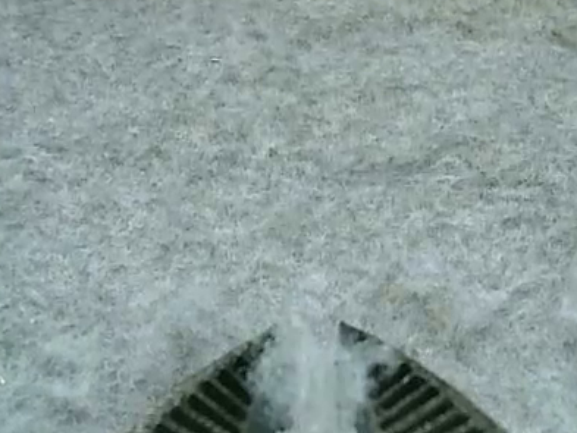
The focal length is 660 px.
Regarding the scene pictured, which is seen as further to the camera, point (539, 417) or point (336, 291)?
point (336, 291)

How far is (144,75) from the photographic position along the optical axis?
0.751 ft

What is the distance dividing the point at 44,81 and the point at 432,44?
0.433 ft

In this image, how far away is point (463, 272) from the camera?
18.6cm

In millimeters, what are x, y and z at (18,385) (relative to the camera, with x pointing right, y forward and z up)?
(-70, 177, -44)

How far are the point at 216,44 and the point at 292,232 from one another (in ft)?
0.261

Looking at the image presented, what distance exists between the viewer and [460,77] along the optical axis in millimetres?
222

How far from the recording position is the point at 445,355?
17.4cm

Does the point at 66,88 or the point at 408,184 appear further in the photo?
the point at 66,88

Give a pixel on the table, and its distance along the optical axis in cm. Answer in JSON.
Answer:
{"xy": [334, 60], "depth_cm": 22.8}

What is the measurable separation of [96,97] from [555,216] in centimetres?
15.1

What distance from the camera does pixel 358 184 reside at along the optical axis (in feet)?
0.666

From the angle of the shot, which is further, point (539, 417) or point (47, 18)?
point (47, 18)

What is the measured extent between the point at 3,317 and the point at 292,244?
82 mm

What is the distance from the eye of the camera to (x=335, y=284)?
18.7cm

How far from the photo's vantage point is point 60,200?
0.674ft

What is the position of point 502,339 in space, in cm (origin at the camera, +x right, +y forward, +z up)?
(5.8, 17.6, -3.3)

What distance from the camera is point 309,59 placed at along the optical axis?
22.9 centimetres
